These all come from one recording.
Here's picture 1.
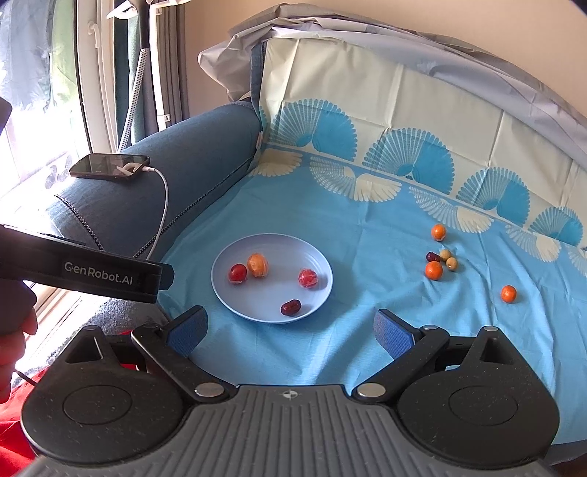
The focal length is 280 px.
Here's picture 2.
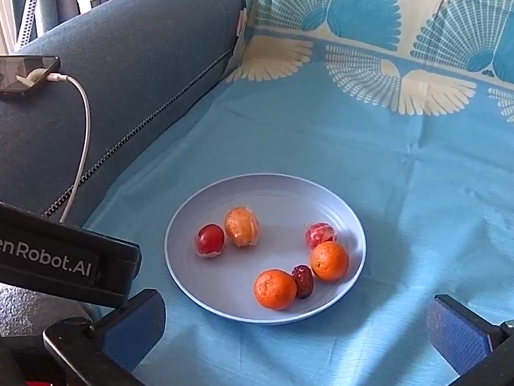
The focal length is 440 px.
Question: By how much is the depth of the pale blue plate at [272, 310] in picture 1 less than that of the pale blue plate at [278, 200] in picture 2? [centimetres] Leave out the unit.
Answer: 8.1

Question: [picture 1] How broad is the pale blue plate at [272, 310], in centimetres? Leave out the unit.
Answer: 19.8

